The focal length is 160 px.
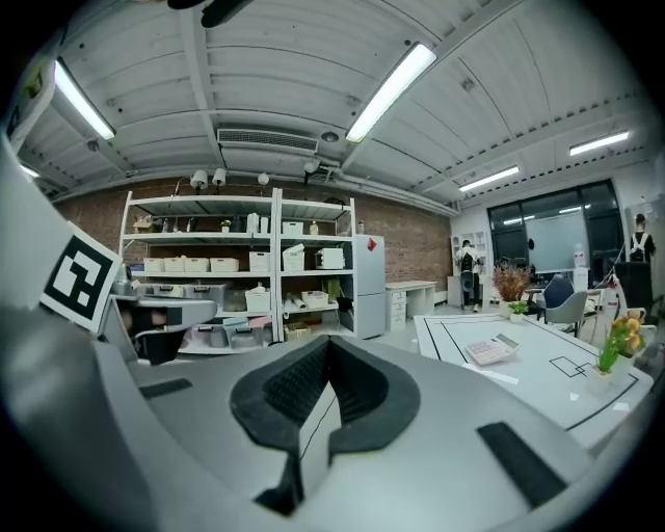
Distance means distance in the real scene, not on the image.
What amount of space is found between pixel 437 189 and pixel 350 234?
2.865 m

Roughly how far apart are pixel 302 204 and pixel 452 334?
1.815m

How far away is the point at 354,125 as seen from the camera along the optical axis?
4.184 feet

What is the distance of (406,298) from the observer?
9.269 ft

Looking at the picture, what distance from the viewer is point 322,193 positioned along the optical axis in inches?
101.75

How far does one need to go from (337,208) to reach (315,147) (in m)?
0.863

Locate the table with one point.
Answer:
(540, 379)

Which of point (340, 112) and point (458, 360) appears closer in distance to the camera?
point (458, 360)

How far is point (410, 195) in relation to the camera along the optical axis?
113.39 inches

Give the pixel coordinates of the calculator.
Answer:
[488,350]

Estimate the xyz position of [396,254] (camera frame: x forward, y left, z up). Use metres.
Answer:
(3.091, -1.318, 0.083)

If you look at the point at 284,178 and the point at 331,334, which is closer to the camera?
the point at 331,334

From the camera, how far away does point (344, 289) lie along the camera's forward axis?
217.6 centimetres

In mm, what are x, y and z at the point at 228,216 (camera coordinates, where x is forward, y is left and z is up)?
(1943, 1483, 588)

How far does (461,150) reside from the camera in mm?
1774

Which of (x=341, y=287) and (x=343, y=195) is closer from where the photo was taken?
(x=341, y=287)

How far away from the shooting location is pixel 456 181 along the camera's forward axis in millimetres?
2681

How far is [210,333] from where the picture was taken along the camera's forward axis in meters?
1.305

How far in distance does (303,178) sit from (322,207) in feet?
2.695
